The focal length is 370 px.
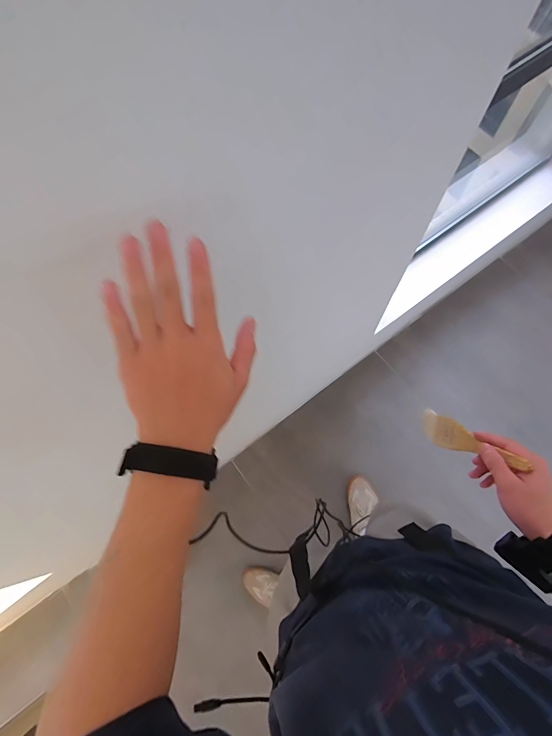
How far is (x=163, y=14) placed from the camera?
30.03 inches

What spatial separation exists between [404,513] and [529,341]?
133.9cm

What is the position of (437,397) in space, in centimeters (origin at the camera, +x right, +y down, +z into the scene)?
(68.5, 12.5, 156.0)

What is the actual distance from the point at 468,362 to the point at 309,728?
1.585 metres

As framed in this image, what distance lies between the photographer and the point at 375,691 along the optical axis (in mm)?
266

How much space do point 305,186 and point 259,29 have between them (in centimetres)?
37.3

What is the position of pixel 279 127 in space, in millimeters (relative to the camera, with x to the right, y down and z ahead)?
(9, -617, 942)

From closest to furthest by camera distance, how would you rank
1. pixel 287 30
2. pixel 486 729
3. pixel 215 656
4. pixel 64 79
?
1. pixel 486 729
2. pixel 287 30
3. pixel 64 79
4. pixel 215 656

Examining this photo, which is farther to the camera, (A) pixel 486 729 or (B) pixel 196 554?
(B) pixel 196 554

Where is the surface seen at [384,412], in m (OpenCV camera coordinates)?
(0.469, 0.192, 1.581)

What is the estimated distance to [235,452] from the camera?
144.9cm

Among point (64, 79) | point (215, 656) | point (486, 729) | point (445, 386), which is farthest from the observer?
point (445, 386)

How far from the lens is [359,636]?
0.369 metres

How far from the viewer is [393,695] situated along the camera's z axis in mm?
255

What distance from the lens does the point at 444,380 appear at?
1.574m

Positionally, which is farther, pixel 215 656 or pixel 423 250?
pixel 423 250

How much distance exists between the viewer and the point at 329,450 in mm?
1554

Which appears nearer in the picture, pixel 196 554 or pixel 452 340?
pixel 196 554

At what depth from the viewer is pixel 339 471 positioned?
5.053 ft

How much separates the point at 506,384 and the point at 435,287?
64.3 centimetres

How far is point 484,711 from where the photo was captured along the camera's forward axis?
213 mm

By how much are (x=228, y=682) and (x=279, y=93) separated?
5.902 feet

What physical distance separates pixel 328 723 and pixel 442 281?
6.539 feet
